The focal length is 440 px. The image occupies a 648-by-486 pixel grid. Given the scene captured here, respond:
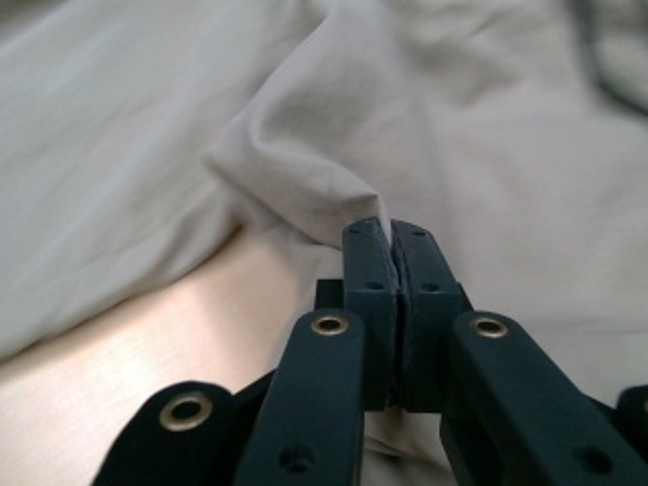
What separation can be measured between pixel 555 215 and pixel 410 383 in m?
0.124

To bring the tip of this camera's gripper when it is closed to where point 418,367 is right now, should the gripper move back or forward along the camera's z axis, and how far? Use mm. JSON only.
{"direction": "back", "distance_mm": 29}

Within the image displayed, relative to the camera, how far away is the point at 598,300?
0.156m

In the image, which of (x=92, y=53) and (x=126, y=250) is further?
(x=92, y=53)

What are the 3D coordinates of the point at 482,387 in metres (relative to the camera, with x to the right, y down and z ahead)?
(0.023, 0.021, 0.062)

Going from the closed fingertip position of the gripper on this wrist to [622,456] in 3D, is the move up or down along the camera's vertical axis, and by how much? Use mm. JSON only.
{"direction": "down", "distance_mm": 18}

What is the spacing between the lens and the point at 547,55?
22.2cm

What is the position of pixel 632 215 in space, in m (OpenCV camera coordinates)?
(0.127, -0.011, 0.173)

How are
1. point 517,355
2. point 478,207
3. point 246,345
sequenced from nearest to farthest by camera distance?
point 517,355, point 246,345, point 478,207

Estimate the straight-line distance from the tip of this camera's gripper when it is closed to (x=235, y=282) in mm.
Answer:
71

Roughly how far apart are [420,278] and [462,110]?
0.481 ft

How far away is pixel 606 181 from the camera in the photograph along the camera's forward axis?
0.594 ft

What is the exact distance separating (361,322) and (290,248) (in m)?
0.096

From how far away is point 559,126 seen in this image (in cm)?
19.8

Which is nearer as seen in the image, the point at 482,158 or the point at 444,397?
the point at 444,397

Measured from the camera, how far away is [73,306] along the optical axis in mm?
159

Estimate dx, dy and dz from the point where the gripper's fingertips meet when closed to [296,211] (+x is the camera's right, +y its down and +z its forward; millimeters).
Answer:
(-25, -18, 47)

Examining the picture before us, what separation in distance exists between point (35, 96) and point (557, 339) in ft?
0.818

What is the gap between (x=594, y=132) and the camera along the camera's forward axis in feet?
0.641

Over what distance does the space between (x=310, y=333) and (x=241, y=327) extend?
0.287 ft

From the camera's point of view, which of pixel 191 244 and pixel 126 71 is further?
pixel 126 71

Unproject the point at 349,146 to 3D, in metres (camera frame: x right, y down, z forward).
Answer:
(0.011, -0.039, 0.180)

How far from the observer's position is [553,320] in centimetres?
15.0

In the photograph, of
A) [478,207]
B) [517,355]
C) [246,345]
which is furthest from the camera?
[478,207]

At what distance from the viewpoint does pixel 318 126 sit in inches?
6.87

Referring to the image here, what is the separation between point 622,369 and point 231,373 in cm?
12.5

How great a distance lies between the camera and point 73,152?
0.197 meters
